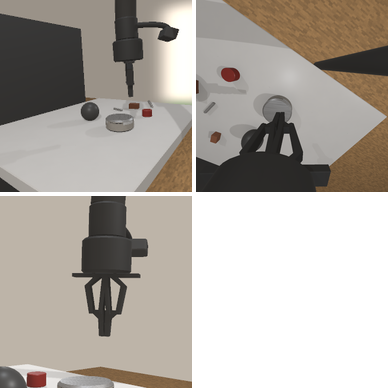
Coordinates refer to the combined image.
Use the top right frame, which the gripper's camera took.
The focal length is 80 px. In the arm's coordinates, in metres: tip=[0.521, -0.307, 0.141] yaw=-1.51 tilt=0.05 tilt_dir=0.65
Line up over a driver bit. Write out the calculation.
Driver bit: at (209, 107)
Going straight down, the gripper lands at: (284, 101)
Error right in the image ≈ -0.241 m
Error up in the image ≈ -0.032 m
Image right, in the arm's axes = (cos(yaw), sin(yaw)) = (cos(-1.51), sin(-1.51)) = (0.061, -0.998)
Image up, in the arm's axes = (-sin(yaw), cos(yaw)) = (0.998, 0.061)
Move = error right * image right + error up * image up = -0.241 * (0.061, -0.998) + (-0.032) * (0.998, 0.061) = (-0.047, 0.239) m
Goal = tip + move = (0.521, -0.307) + (-0.047, 0.239) = (0.474, -0.068) m
Distance to move = sqrt((-0.047)^2 + 0.239^2) = 0.244 m
Lined up to begin with (within 0.02 m)? 0.244 >= 0.02, so no
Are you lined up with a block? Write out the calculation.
Block: at (215, 137)
Going straight down, the gripper lands at: (284, 101)
Error right in the image ≈ -0.245 m
Error up in the image ≈ -0.140 m
Image right, in the arm's axes = (cos(yaw), sin(yaw)) = (cos(-1.51), sin(-1.51)) = (0.061, -0.998)
Image up, in the arm's axes = (-sin(yaw), cos(yaw)) = (0.998, 0.061)
Move = error right * image right + error up * image up = -0.245 * (0.061, -0.998) + (-0.140) * (0.998, 0.061) = (-0.155, 0.236) m
Goal = tip + move = (0.521, -0.307) + (-0.155, 0.236) = (0.366, -0.071) m
Distance to move = sqrt((-0.155)^2 + 0.236^2) = 0.282 m
Lined up (within 0.02 m)? 0.282 >= 0.02, so no
